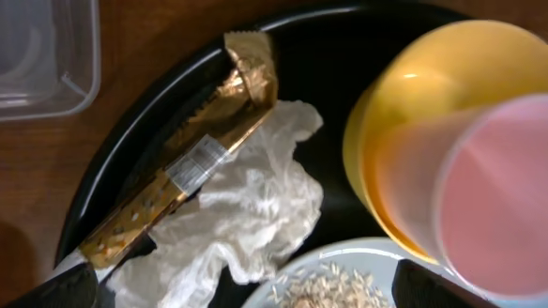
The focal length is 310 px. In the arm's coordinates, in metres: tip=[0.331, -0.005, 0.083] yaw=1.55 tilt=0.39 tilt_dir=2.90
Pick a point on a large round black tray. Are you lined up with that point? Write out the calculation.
Large round black tray: pixel (340, 40)
Where the gripper would land: (236, 227)
Gap right in the image ≈ 0.062 m
Gap up in the image ≈ 0.104 m
Image right, in the arm's axes = (cos(yaw), sin(yaw)) = (cos(1.55), sin(1.55)) = (0.021, 1.000)
Image up, in the arm's axes = (-sin(yaw), cos(yaw)) = (-1.000, 0.021)
Move = gap right · image right + gap up · image up = 0.062 · (0.021, 1.000) + 0.104 · (-1.000, 0.021) = (-0.103, 0.064) m
Target = tip + move = (0.331, -0.005) + (-0.103, 0.064) = (0.228, 0.059) m
Distance to move = √((-0.103)² + 0.064²) = 0.121 m
Lined up (within 0.02 m)? 0.121 ≥ 0.02, so no
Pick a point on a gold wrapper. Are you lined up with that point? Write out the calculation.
Gold wrapper: pixel (238, 107)
Where the gripper would land: (236, 227)
Gap right in the image ≈ 0.001 m
Gap up in the image ≈ 0.061 m
Image right, in the arm's axes = (cos(yaw), sin(yaw)) = (cos(1.55), sin(1.55)) = (0.021, 1.000)
Image up, in the arm's axes = (-sin(yaw), cos(yaw)) = (-1.000, 0.021)
Move = gap right · image right + gap up · image up = 0.001 · (0.021, 1.000) + 0.061 · (-1.000, 0.021) = (-0.061, 0.002) m
Target = tip + move = (0.331, -0.005) + (-0.061, 0.002) = (0.270, -0.003) m
Distance to move = √((-0.061)² + 0.002²) = 0.061 m
Lined up (within 0.02 m)? 0.061 ≥ 0.02, so no
